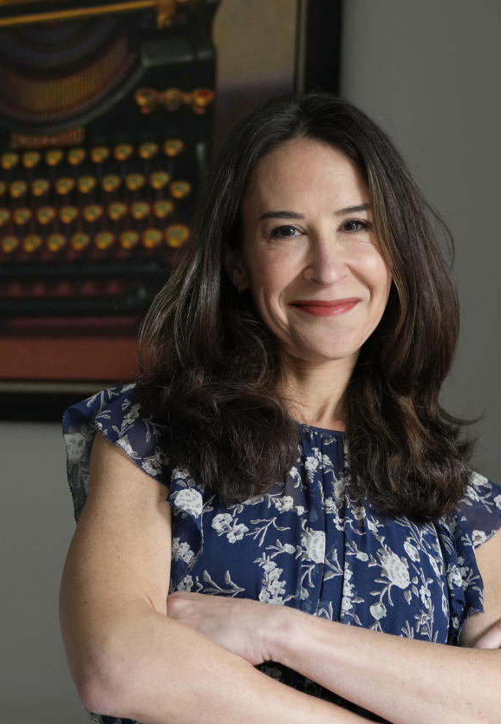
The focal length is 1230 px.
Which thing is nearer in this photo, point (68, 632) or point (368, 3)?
point (68, 632)

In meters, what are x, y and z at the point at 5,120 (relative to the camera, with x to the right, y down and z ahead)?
(-0.55, -0.54, 2.71)

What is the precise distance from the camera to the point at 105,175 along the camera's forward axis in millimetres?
2608

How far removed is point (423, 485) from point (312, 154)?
41 centimetres

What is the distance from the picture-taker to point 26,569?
262 cm

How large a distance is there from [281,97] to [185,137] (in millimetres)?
1029

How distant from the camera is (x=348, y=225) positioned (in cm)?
146

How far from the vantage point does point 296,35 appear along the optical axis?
8.03 ft

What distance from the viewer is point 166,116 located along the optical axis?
8.41 ft

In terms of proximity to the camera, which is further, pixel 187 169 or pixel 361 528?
pixel 187 169

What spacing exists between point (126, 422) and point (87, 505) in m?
0.10

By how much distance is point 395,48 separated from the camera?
2369 millimetres

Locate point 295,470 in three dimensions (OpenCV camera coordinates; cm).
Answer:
(5, 12, 142)

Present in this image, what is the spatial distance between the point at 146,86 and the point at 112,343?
555 millimetres

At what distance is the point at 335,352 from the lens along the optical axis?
1.45 metres

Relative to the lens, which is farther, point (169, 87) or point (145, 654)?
point (169, 87)

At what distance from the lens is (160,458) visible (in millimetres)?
1388

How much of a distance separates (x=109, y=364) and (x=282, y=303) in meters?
1.19

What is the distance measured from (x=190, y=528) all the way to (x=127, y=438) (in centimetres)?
12

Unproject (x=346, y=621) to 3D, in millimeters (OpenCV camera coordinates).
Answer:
(102, 277, 1341)

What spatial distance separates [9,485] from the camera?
2651 mm
